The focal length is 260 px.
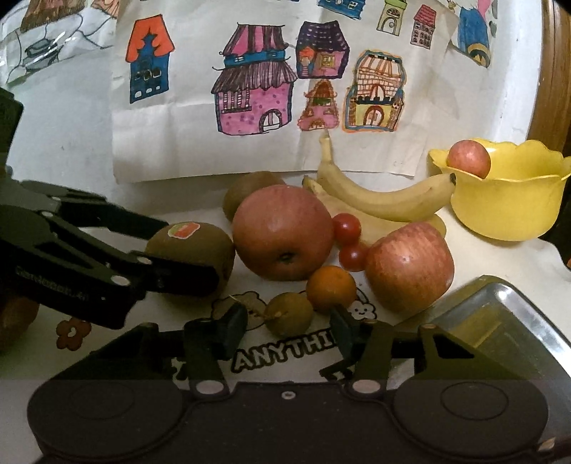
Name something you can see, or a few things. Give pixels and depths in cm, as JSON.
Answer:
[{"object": "small brown-green round fruit", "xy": [288, 314], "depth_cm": 14.9}, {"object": "yellow bowl", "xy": [507, 207], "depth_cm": 21.2}, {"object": "large apple", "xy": [282, 232], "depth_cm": 16.1}, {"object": "white table", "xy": [500, 257], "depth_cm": 25.4}, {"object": "bananas", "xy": [385, 200], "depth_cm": 24.2}, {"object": "small orange", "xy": [331, 288], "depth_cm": 16.8}]

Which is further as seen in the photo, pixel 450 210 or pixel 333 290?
pixel 450 210

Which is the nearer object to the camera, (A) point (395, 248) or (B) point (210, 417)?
(B) point (210, 417)

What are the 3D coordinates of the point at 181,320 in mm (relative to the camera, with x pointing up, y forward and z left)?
(-49, 162, 70)

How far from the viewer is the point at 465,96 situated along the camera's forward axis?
0.961ft

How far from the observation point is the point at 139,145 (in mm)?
203

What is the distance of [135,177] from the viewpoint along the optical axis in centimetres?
21.2

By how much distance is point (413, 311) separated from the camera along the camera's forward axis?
0.162 m

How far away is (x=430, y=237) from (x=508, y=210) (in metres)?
0.163

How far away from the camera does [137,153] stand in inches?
8.09

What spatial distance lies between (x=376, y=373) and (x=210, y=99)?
241 millimetres

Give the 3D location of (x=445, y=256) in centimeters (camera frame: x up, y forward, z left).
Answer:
(-0.7, 15.0, -10.0)

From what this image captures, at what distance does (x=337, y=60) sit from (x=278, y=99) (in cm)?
7.7

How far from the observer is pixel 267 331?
6.45 inches

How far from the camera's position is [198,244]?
6.08 inches

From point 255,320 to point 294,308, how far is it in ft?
0.110

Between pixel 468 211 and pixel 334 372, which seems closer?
pixel 334 372

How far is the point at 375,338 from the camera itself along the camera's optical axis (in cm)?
8.2
